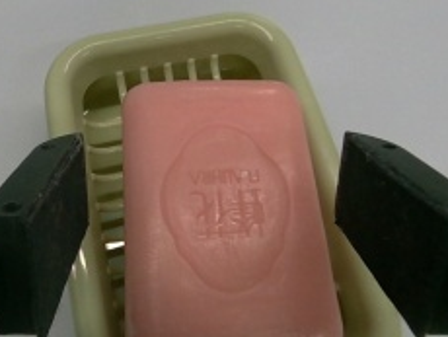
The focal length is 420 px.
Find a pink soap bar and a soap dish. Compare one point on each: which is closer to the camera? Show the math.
Pink soap bar: at (232, 308), depth ≈ 9.6 cm
Soap dish: at (228, 45), depth ≈ 14.9 cm
Depths: 9.6 < 14.9
Closer to the camera: pink soap bar
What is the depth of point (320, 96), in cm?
17.1
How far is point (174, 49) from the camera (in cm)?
14.6
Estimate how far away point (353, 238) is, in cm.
9.1
